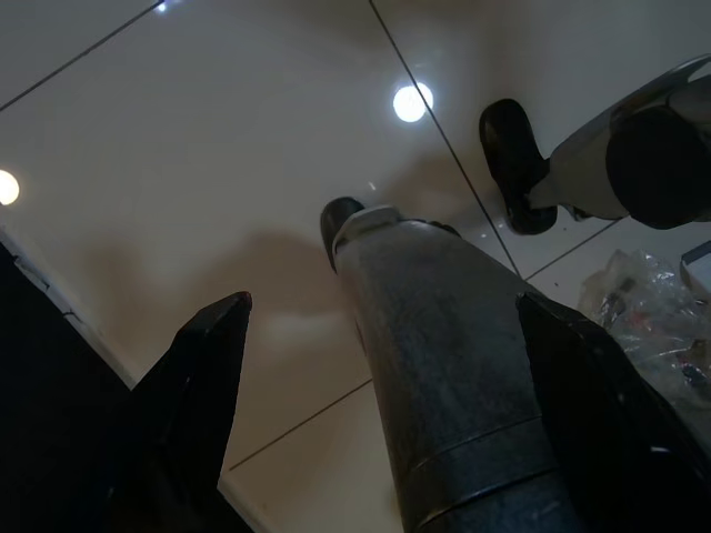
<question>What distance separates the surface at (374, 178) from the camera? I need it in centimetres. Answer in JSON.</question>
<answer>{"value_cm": 58.3}</answer>
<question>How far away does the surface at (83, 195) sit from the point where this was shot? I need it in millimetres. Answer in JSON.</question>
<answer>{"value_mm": 546}</answer>
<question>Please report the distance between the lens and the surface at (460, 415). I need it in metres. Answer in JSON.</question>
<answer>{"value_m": 0.105}</answer>
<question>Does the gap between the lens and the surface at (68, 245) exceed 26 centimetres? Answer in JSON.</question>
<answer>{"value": true}</answer>
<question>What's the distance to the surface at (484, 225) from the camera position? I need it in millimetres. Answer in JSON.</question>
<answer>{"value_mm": 614}</answer>
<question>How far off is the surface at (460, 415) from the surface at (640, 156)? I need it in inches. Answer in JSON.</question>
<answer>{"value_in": 11.9}</answer>
